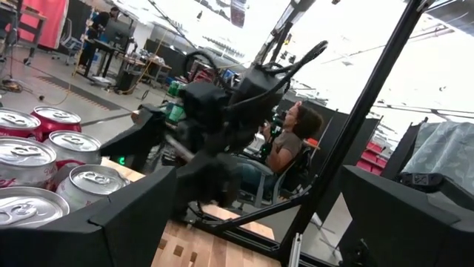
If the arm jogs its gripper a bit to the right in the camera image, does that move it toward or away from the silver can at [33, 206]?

away from

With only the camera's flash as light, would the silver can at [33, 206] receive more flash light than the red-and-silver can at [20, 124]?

yes

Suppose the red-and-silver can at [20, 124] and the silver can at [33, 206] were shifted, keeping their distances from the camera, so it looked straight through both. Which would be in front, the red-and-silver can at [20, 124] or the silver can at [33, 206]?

the silver can

